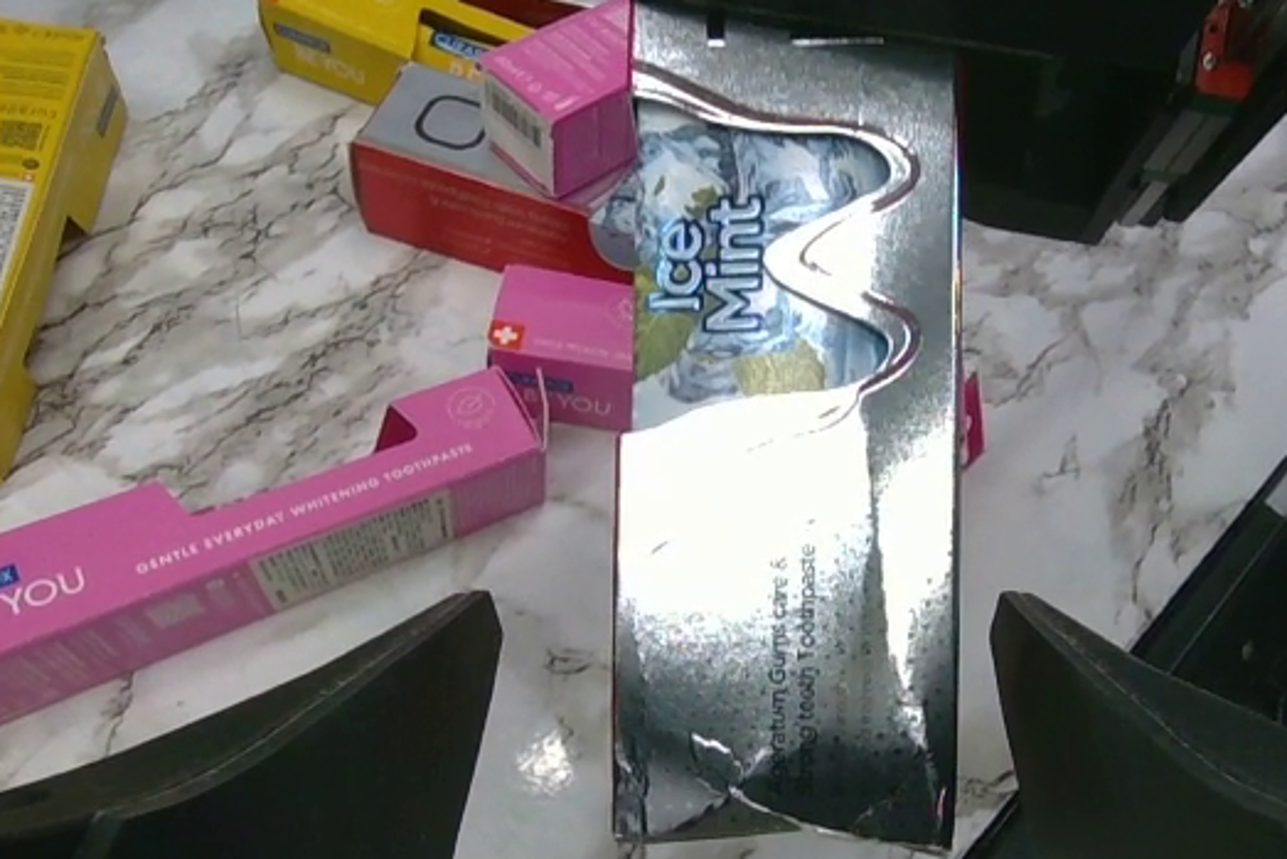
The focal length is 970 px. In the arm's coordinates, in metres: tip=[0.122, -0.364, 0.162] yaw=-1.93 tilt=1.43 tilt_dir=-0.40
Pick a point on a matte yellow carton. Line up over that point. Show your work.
Matte yellow carton: pixel (345, 20)
Going straight down, the gripper lands at: (735, 620)
Gap right in the picture ~ -0.131 m
Gap up in the picture ~ 0.273 m
Picture right, in the arm's axes = (cos(yaw), sin(yaw)) = (cos(-1.93), sin(-1.93)) = (-0.352, -0.936)
Picture up, in the arm's axes = (-sin(yaw), cos(yaw)) = (0.936, -0.352)
Move = gap right * picture right + gap up * picture up = -0.131 * (-0.352, -0.936) + 0.273 * (0.936, -0.352) = (0.302, 0.027) m
Goal = tip + move = (0.122, -0.364) + (0.302, 0.027) = (0.424, -0.337) m
Distance to move = sqrt(0.302**2 + 0.027**2) = 0.303 m
Lined up to begin with (within 0.02 m)? 0.303 >= 0.02, so no
